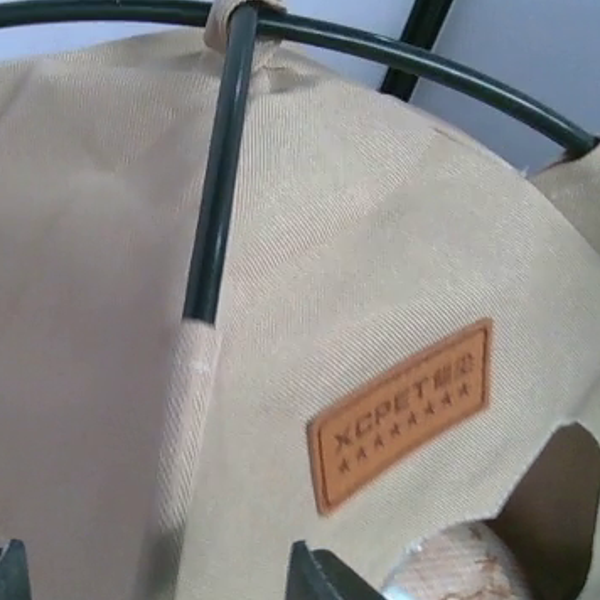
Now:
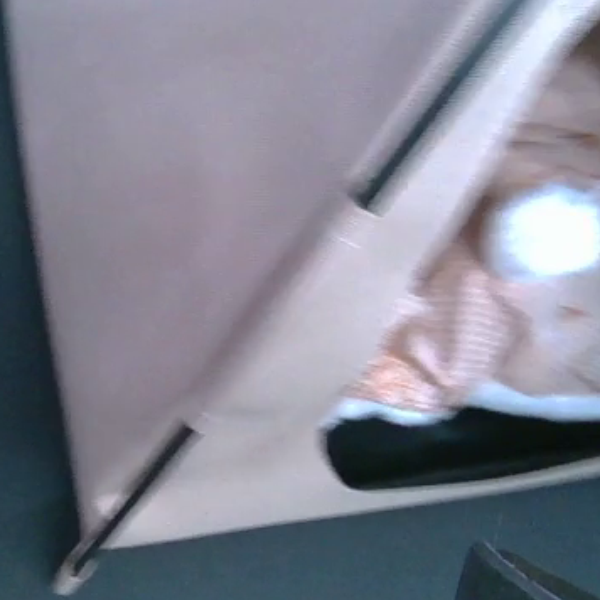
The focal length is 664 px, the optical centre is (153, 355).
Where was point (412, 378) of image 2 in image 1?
out of view
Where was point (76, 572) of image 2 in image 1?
out of view
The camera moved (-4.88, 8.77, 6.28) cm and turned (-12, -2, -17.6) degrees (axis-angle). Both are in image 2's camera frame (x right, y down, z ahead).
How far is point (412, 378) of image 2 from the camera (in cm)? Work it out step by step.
In image 1: out of view, so can't triangulate
Depth ~ 29.8 cm
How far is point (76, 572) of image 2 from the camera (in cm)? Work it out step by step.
In image 1: out of view, so can't triangulate
Depth ~ 26.1 cm
